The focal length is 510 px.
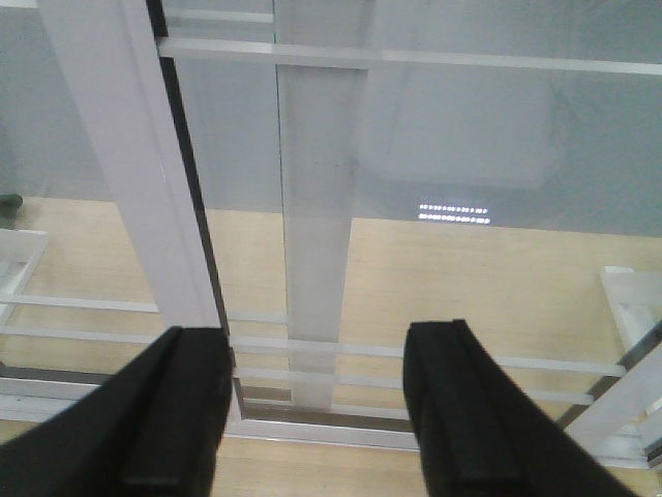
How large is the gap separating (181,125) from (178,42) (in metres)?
0.083

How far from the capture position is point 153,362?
0.329 ft

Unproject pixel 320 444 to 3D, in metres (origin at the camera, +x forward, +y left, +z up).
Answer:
(1.000, -0.004, -0.424)

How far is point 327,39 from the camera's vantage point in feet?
1.235

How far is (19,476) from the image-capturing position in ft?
0.216

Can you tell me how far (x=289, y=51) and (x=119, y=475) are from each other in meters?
0.352

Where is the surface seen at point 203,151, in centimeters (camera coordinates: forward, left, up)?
(47.8, 10.7, 7.0)

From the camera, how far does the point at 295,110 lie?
0.423 m

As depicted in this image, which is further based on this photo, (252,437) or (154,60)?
(252,437)

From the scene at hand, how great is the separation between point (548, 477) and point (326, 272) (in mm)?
539

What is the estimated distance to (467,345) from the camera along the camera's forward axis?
0.107m

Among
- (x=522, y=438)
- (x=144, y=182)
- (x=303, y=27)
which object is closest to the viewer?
(x=522, y=438)

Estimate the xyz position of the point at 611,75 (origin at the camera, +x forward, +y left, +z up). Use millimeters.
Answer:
(388, -221, 114)

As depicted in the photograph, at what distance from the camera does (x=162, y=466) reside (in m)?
0.078

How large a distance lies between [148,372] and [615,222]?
1.741 feet

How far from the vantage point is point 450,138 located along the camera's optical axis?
0.453 meters

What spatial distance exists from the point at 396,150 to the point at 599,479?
409 mm

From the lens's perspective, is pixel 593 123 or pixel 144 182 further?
pixel 144 182

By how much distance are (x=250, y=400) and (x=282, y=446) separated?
0.408 ft

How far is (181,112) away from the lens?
446 millimetres

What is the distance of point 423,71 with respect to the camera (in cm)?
39.9

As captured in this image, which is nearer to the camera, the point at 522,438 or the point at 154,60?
the point at 522,438

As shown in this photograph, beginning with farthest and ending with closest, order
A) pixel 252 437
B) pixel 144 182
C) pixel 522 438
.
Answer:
1. pixel 252 437
2. pixel 144 182
3. pixel 522 438
